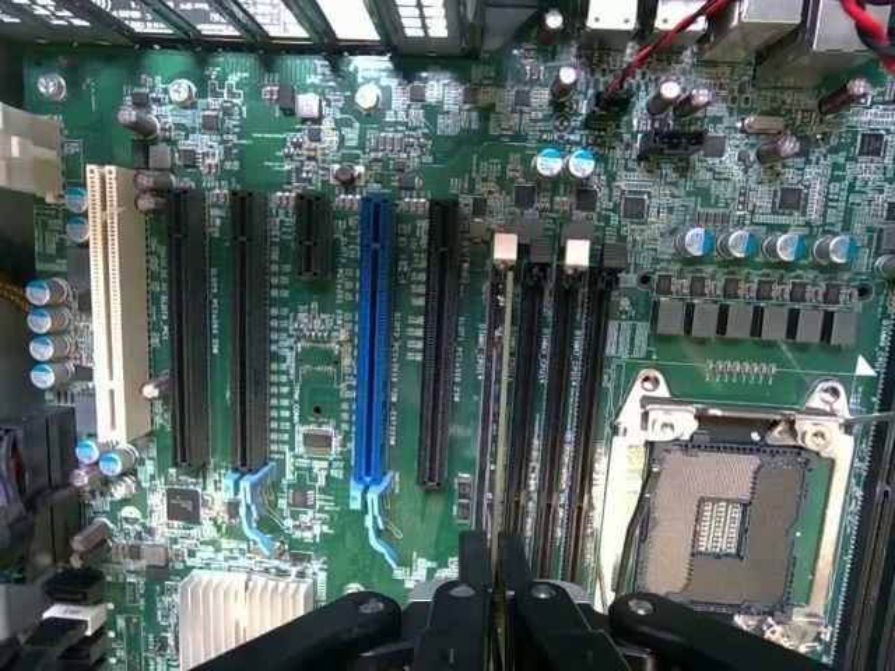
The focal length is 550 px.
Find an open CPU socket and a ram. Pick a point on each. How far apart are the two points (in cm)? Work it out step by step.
Open CPU socket: at (720, 519), depth ≈ 18.0 cm
Ram: at (499, 421), depth ≈ 17.6 cm
Difference across the image ≈ 8.1 cm
Depth difference = 18.0 − 17.6 = 0.4 cm
Straight-line distance = √(difference across the image² + depth difference²) = √(8.1² + 0.4²) = 8.1 cm
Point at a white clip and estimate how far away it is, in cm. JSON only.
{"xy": [506, 252], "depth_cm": 15.4}
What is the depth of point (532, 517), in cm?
18.4
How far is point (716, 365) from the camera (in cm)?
17.4
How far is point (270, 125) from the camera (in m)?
0.171
